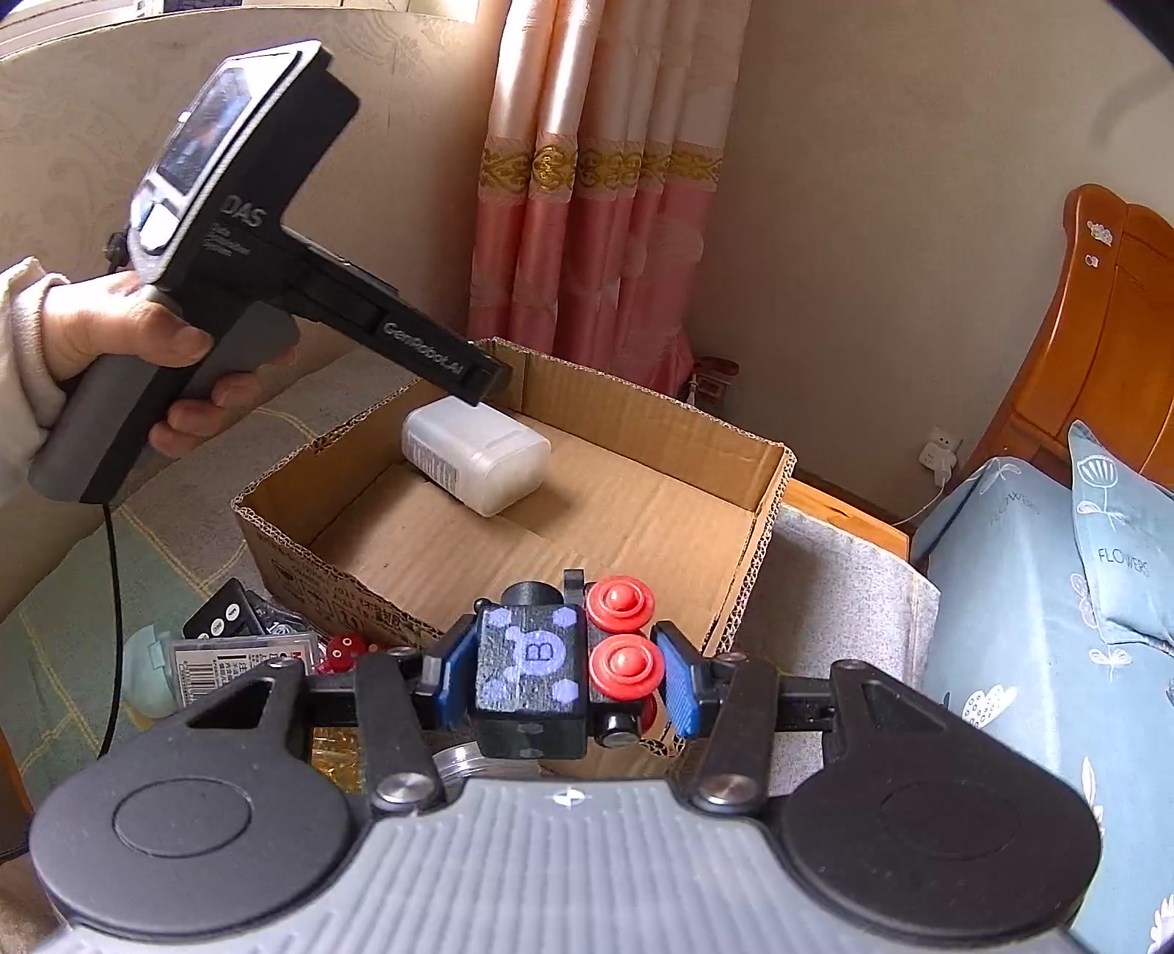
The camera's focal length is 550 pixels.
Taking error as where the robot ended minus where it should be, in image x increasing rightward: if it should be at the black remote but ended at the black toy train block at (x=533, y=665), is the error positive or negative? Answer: positive
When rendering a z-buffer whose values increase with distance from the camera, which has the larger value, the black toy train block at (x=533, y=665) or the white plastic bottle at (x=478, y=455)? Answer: the white plastic bottle
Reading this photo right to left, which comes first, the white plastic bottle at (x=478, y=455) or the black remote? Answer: the white plastic bottle
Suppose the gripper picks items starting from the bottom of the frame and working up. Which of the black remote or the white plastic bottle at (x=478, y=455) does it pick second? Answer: the white plastic bottle
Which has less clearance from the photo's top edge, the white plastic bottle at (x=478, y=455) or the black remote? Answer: the white plastic bottle
